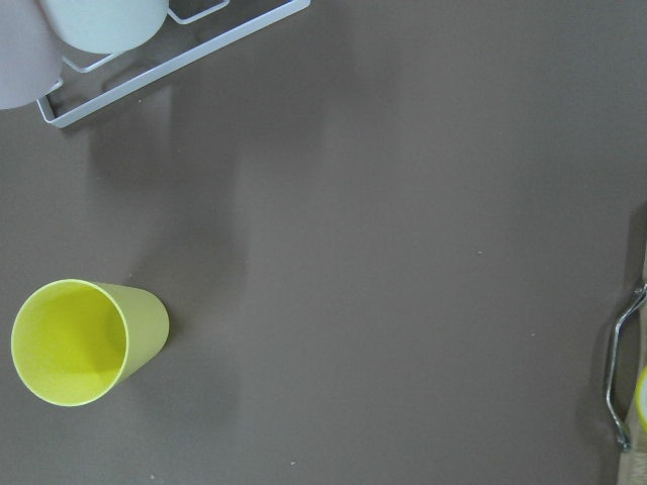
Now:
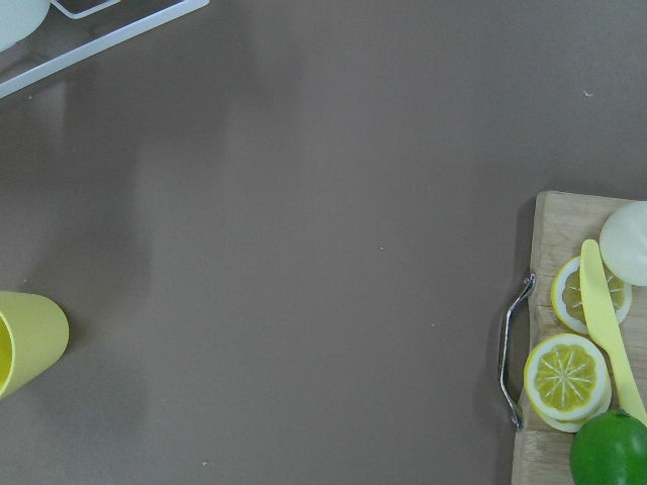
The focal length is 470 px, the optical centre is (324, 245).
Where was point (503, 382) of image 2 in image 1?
[610, 399]
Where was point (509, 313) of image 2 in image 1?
[617, 325]
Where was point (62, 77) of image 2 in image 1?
[168, 81]
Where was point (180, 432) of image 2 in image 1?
[271, 430]
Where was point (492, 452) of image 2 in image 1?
[596, 472]
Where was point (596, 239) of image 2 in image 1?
out of view
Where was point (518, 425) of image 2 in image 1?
[625, 446]
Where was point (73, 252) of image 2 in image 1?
[174, 249]
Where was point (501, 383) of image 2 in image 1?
[608, 400]
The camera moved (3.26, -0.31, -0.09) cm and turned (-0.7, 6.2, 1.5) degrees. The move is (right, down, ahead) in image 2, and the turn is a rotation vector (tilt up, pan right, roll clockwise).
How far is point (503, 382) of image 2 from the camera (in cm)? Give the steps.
Match in image 1: (610, 399)
Lens distortion: small
With the camera's turn undone = (610, 399) rotated by (0.7, -6.2, -1.5) degrees = (547, 378)
Disparity in x = 547 − 503 = 44 px
Pixels from centre = 547 − 324 = 223 px
Depth = (focal length × move right − pixels from centre × move ahead) ÷ disparity = (470 × 3.26 − 223 × (-0.09)) ÷ 44 = (1532.2 − (-20.07)) ÷ 44 = 1552.27 ÷ 44 = 35.3 cm
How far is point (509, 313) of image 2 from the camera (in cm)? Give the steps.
Match in image 1: (617, 325)
Lens distortion: small
With the camera's turn undone = (617, 325) rotated by (0.7, -6.2, -1.5) degrees = (552, 308)
Disparity in x = 552 − 509 = 43 px
Pixels from centre = 552 − 324 = 228 px
Depth = (focal length × move right − pixels from centre × move ahead) ÷ disparity = (470 × 3.26 − 228 × (-0.09)) ÷ 43 = (1532.2 − (-20.52)) ÷ 43 = 1552.72 ÷ 43 = 36.1 cm
